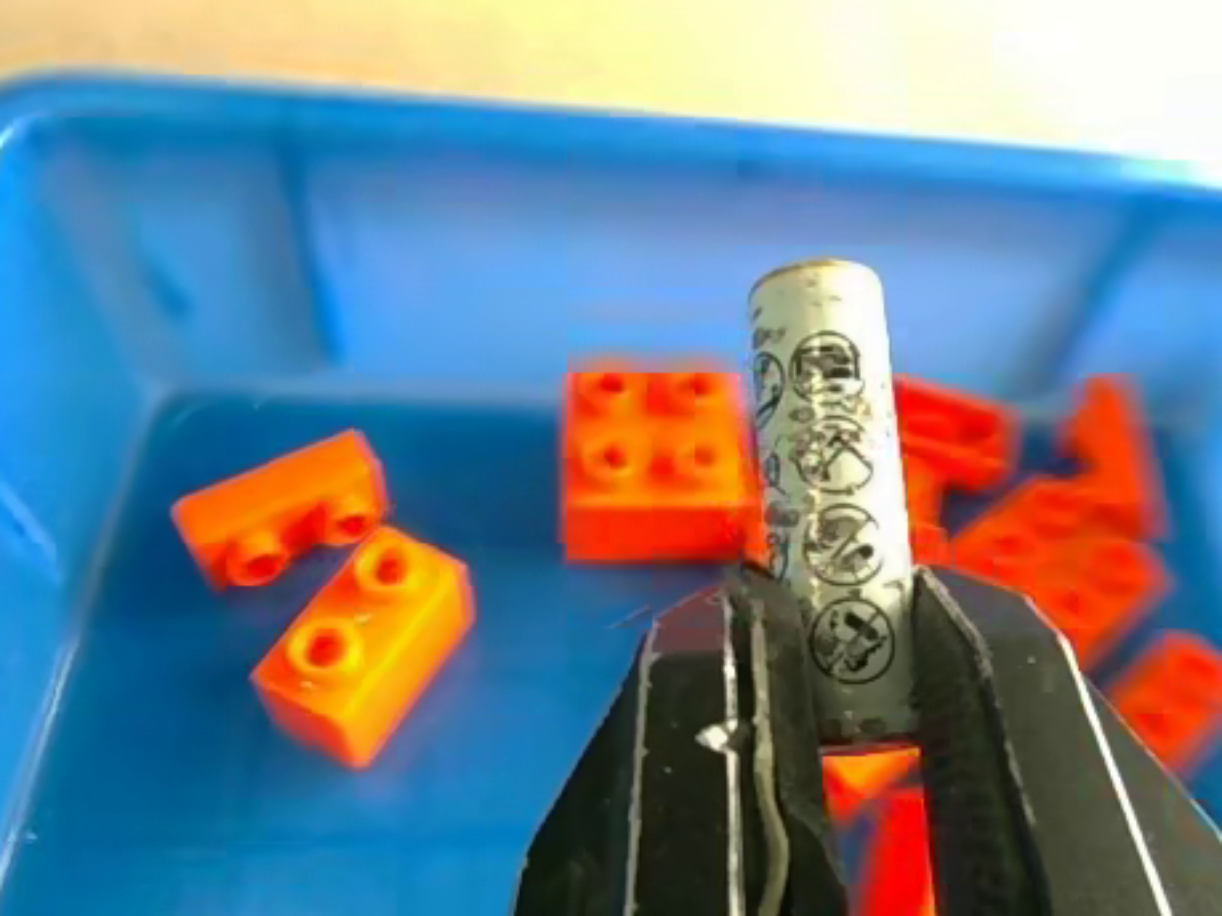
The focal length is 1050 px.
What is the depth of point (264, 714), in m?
0.160
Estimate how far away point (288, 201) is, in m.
0.160
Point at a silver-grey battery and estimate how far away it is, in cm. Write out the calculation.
Position in the image: (829, 454)
Endpoints: (766, 510), (904, 495)
Span in pixels = √((904 − 766)² + (510 − 495)²) = 139 px
Physical span ≈ 1.3 cm
Depth = focal length × physical span ÷ span in pixels = 1050 × 1.3 ÷ 139 = 9.8 cm
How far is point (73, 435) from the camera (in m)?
0.161
